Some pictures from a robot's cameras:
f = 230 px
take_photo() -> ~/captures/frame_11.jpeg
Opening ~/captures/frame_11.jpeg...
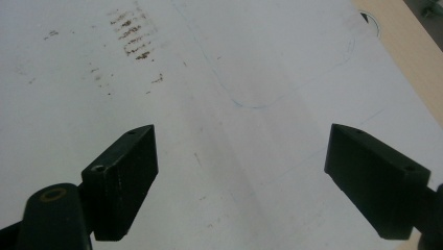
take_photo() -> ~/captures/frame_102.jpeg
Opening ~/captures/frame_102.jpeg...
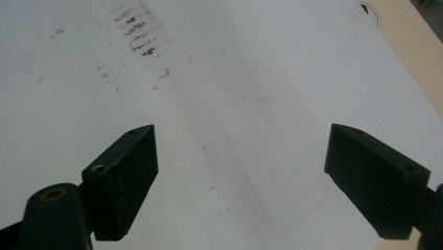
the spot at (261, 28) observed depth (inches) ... 11
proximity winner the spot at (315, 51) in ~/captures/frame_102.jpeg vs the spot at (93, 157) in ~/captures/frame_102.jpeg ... spot at (93, 157) in ~/captures/frame_102.jpeg
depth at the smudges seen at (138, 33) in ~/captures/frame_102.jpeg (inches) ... 10
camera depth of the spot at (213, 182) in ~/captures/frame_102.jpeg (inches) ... 9
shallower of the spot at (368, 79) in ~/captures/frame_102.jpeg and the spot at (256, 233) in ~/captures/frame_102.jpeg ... spot at (256, 233) in ~/captures/frame_102.jpeg
